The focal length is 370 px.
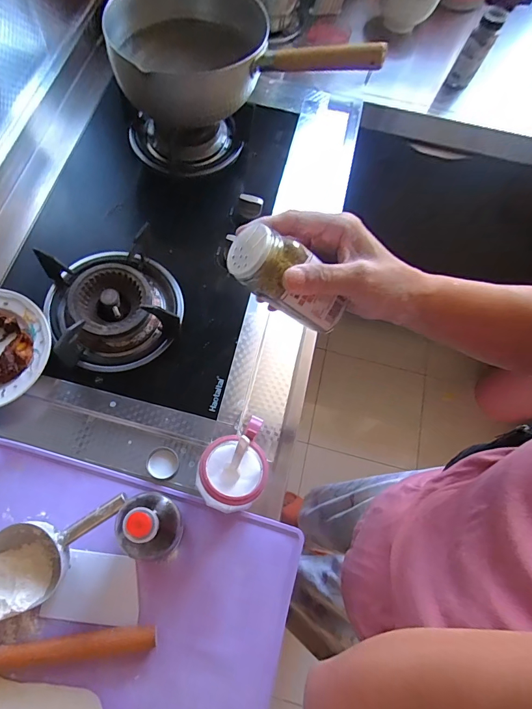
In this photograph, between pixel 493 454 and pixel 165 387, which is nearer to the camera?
pixel 493 454

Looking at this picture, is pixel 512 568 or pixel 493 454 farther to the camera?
pixel 493 454

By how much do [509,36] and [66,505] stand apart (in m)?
1.406

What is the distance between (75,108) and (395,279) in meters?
0.929

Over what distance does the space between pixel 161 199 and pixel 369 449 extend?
3.439ft

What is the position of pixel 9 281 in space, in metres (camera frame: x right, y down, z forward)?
(-0.700, -0.190, 0.915)

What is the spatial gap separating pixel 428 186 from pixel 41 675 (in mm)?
1224

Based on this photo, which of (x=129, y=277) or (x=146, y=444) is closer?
(x=146, y=444)

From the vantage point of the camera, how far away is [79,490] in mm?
430

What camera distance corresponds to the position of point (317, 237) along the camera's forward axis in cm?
30.9

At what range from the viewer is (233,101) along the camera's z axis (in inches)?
25.38

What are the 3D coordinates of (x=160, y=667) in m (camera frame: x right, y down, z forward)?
(-0.124, 0.366, 0.356)

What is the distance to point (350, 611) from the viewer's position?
0.421 m

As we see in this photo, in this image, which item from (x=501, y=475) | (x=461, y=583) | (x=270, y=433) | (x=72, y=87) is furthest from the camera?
(x=72, y=87)

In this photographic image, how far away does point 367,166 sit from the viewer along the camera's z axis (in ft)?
3.394

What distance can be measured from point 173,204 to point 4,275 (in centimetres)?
52.9

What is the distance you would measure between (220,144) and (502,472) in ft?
2.319

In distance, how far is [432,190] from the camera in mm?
1062

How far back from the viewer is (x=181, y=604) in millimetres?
397

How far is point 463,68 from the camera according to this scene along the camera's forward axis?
93.0 cm

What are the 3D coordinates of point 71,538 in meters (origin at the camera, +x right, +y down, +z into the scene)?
(-0.229, 0.216, 0.363)

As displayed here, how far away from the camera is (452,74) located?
0.939 metres

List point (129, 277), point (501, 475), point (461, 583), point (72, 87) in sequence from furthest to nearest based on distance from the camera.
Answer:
point (72, 87)
point (129, 277)
point (501, 475)
point (461, 583)
